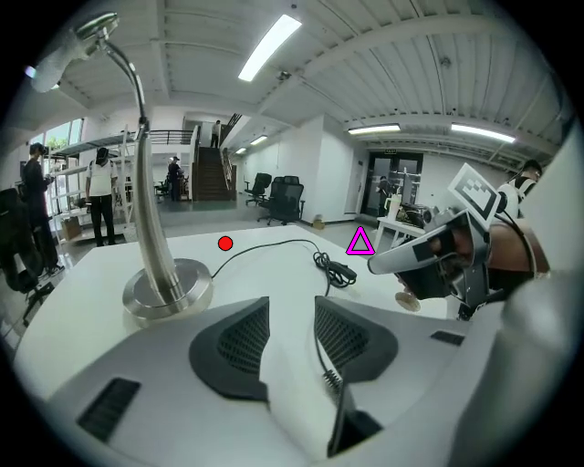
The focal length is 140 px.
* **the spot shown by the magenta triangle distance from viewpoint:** 9.6 feet
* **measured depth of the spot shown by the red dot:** 1.3 feet
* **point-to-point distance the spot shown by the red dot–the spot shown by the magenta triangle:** 10.2 feet
